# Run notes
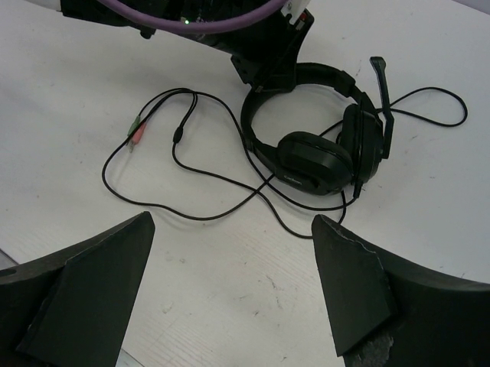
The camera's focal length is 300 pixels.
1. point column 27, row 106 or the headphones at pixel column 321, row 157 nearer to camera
the headphones at pixel column 321, row 157
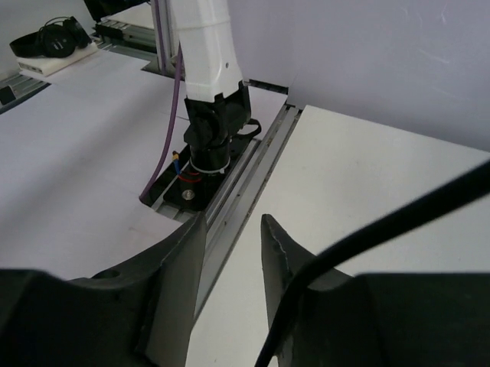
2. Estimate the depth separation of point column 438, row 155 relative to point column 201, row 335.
253 millimetres
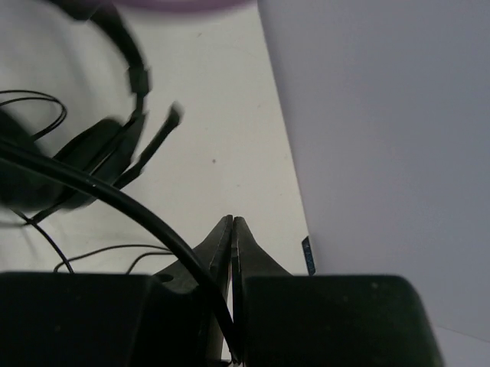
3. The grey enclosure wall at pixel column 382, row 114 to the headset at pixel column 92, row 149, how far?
471 millimetres
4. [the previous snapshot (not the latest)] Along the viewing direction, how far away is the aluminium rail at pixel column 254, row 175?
516 millimetres
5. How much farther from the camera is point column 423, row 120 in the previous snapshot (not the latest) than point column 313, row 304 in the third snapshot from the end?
316 millimetres
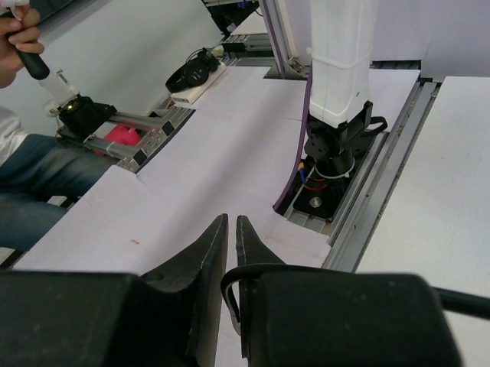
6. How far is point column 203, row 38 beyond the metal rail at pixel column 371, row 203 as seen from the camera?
2207 millimetres
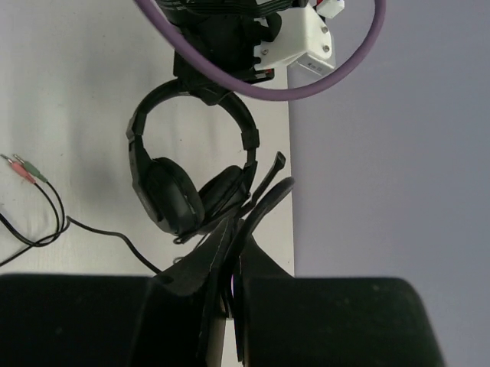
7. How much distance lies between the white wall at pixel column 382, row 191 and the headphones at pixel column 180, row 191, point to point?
454 millimetres
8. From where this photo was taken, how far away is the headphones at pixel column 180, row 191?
304 millimetres
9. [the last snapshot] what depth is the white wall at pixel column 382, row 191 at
601 millimetres
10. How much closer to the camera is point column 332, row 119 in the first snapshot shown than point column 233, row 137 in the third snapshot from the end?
139 millimetres
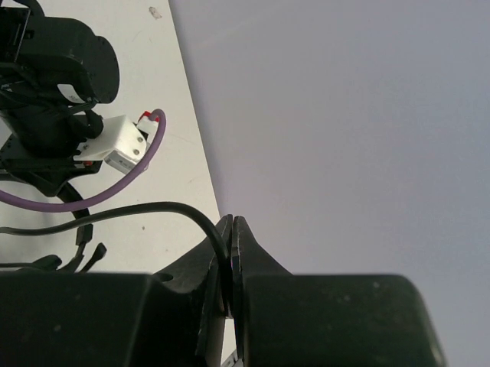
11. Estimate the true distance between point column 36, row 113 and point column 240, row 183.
473 millimetres
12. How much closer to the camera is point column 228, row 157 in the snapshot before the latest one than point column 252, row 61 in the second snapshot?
92 millimetres
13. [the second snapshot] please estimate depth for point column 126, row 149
535 millimetres
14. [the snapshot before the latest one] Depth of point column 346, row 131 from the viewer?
648 millimetres
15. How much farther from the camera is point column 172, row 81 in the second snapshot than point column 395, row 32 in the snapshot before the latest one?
157 millimetres
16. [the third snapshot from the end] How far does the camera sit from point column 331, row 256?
428 millimetres
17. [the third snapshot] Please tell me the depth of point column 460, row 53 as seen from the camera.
427 millimetres
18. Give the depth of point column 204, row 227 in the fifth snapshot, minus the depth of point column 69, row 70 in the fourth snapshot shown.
-1672 millimetres
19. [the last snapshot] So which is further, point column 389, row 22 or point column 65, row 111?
point column 389, row 22
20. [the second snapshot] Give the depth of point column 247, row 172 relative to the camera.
518 millimetres
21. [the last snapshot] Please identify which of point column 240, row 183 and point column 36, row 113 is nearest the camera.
point column 36, row 113
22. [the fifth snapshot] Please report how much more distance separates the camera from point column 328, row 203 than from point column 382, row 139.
94 millimetres
